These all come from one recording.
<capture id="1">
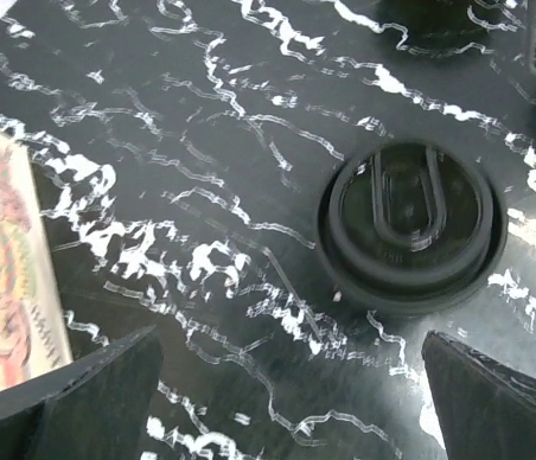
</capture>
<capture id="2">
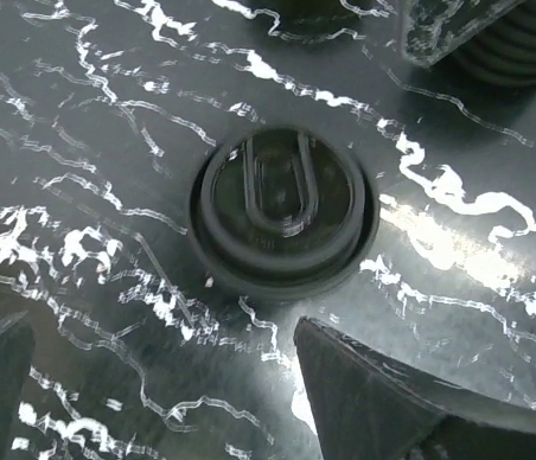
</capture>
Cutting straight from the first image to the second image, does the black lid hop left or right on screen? Left
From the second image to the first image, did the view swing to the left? Yes
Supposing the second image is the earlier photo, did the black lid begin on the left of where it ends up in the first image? Yes
